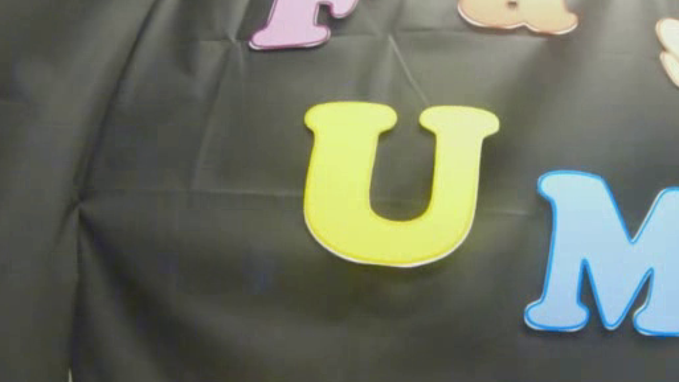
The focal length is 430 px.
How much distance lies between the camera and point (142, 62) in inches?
36.82

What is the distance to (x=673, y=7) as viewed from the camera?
706 mm

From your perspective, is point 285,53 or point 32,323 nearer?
point 32,323

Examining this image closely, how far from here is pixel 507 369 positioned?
63.7cm

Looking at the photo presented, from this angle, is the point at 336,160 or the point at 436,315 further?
the point at 336,160

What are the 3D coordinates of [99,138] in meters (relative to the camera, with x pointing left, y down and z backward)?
(0.566, -0.170, -0.888)

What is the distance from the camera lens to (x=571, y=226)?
663 mm

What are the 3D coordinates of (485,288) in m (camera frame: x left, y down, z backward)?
(-0.252, 0.188, -0.680)

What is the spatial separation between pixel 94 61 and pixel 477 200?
90.2 centimetres

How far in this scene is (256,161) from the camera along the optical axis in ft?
2.72

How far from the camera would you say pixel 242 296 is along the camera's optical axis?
0.77 meters

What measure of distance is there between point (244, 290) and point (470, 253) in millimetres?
427

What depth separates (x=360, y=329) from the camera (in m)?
0.71

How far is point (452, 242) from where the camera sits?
0.70 m

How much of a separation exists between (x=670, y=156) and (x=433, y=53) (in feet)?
1.74

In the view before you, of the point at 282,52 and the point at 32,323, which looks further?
the point at 282,52

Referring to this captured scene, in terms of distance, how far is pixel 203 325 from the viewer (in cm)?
77.0

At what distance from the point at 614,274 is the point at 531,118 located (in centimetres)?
36.4

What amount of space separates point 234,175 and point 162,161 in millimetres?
181

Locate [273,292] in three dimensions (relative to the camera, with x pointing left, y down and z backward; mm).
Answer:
(126, 210, -758)

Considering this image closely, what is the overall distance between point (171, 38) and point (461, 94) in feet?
2.34
